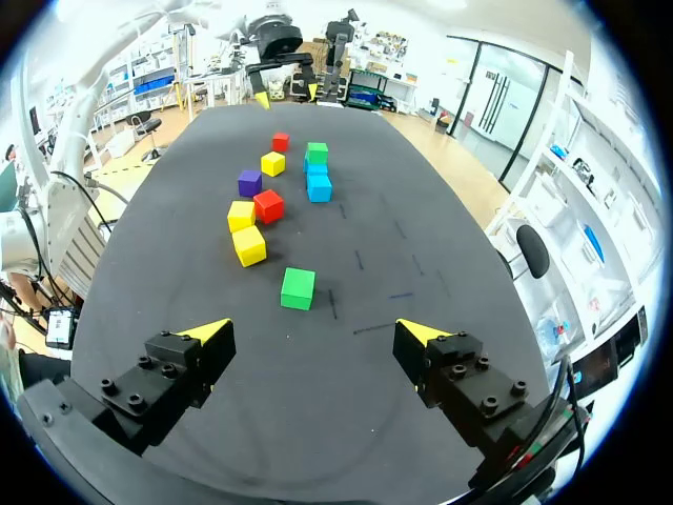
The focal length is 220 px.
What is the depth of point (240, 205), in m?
0.268
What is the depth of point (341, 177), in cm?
39.6
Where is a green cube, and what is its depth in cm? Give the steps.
Location: (298, 283)
Opposite edges: (294, 307), (301, 269)
Apparent size = √((301 − 294)² + (307 − 269)²) = 39 px
True size ≈ 3.9 cm
Depth = focal length × true size / apparent size = 220 × 3.9 / 39 = 22.0 cm
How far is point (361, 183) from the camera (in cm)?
39.2
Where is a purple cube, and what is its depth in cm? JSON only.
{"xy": [250, 178], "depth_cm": 30.9}
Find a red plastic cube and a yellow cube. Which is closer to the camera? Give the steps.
Red plastic cube: pixel (269, 205), depth ≈ 27.7 cm
Yellow cube: pixel (248, 241), depth ≈ 23.4 cm
Comparison: 23.4 < 27.7
Answer: yellow cube
